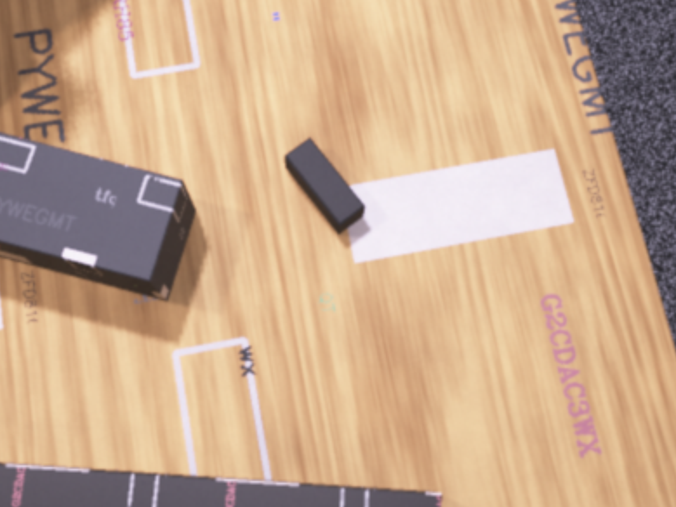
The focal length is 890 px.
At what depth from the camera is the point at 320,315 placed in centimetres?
58.3

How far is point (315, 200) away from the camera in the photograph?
586 mm

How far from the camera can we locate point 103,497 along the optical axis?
0.503m

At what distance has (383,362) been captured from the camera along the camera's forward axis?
22.74 inches

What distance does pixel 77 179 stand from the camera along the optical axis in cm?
52.9

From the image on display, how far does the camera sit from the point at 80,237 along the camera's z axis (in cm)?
52.1

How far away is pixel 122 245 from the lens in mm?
520

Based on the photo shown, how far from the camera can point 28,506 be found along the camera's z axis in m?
0.501
